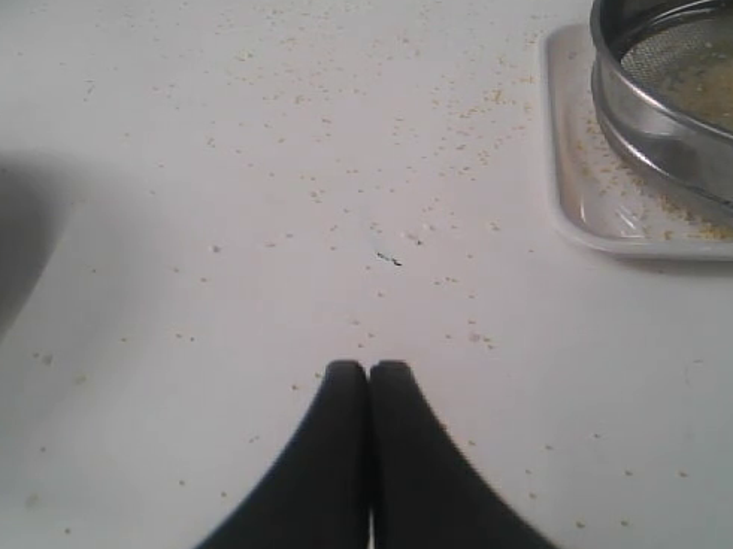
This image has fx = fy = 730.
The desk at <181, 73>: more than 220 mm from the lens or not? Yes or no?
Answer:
yes
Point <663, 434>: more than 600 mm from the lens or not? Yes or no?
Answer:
no
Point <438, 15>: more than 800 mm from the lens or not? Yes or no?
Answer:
no
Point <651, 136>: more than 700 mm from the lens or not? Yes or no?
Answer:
no
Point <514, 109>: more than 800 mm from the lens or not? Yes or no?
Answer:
no
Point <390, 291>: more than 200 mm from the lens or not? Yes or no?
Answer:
yes
